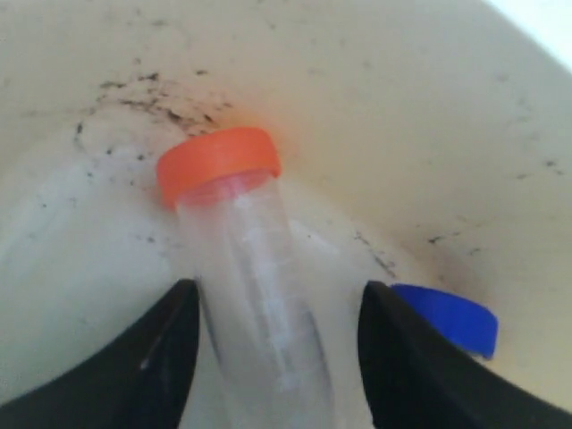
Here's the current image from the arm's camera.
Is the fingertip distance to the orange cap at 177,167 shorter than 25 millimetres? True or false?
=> false
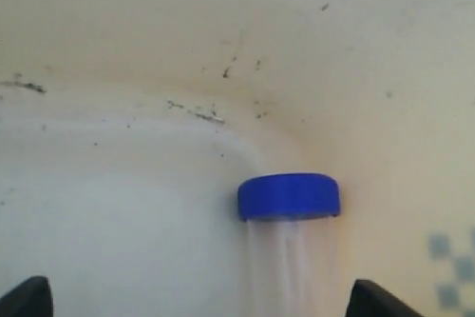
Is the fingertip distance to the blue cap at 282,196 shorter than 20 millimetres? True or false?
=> false
